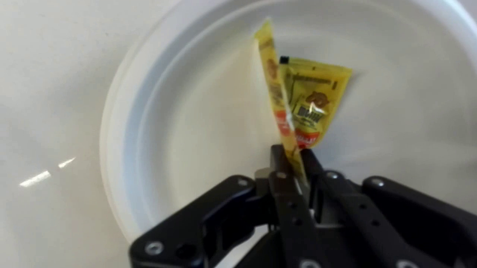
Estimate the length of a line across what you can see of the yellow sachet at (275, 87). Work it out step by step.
Physical size: about 8.4 cm
Opposite edges: (261, 26), (296, 176)
Size in the image = sqrt((296 - 261)^2 + (176 - 26)^2) = 154 px
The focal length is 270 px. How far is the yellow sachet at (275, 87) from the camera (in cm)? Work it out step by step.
Distance from the camera = focal length * physical size / size in the image = 270 * 8.4 / 154 = 14.7 cm
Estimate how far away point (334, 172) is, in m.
0.130
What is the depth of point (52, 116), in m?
0.158
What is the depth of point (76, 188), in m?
0.174
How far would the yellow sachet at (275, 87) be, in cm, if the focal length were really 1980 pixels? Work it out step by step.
Distance from the camera = focal length * physical size / size in the image = 1980 * 8.4 / 154 = 108.0 cm
